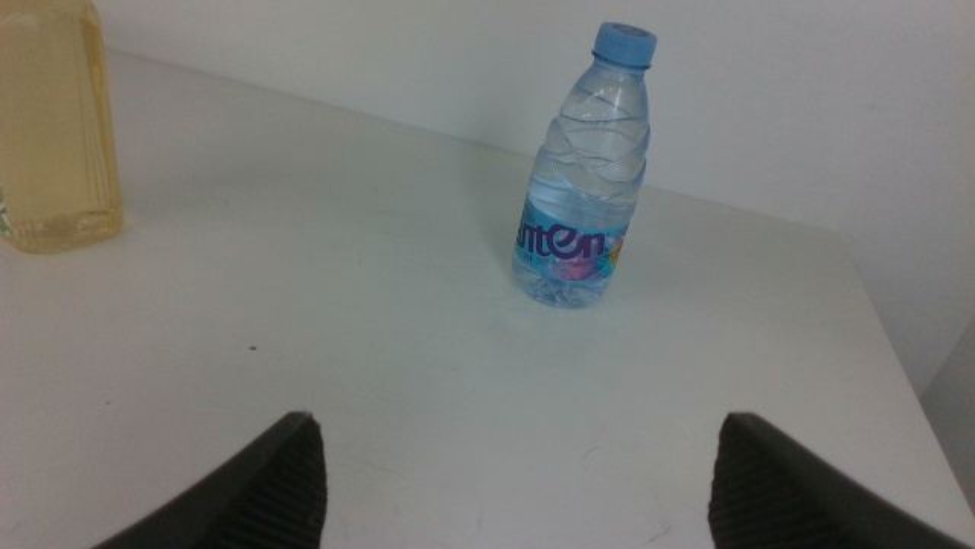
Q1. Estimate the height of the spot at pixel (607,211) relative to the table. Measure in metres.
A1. 0.072

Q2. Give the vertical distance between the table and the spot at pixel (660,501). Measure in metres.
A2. 0.000

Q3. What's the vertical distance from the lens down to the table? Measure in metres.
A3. 0.238

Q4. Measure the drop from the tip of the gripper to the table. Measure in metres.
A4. 0.150

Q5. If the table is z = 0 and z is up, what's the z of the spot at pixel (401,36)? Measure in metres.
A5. 0.076

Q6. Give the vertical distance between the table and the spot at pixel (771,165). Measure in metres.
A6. 0.045

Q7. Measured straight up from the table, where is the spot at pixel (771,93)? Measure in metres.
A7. 0.103

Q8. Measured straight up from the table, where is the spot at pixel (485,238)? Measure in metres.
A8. 0.000

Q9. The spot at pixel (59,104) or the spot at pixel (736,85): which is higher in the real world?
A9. spot at pixel (736,85)

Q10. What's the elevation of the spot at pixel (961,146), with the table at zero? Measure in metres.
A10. 0.099

